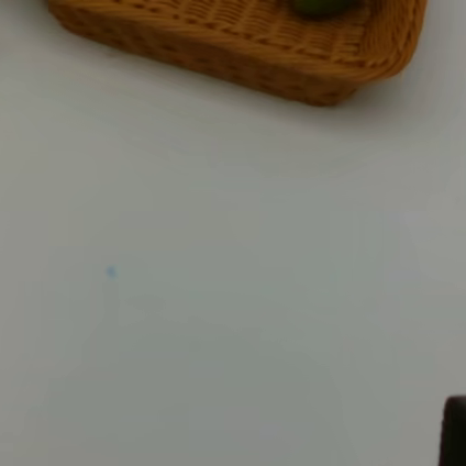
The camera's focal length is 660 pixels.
Operator: How far across, left or right, is the tan basket at (233, 45) from the jaws (cm)? Use signs: + is right.
Robot: 2.6
Operator: How much further along its pointing direction must the tool tip go to reach the level of the tan basket at (233, 45) (cm)?
Robot: 36.7
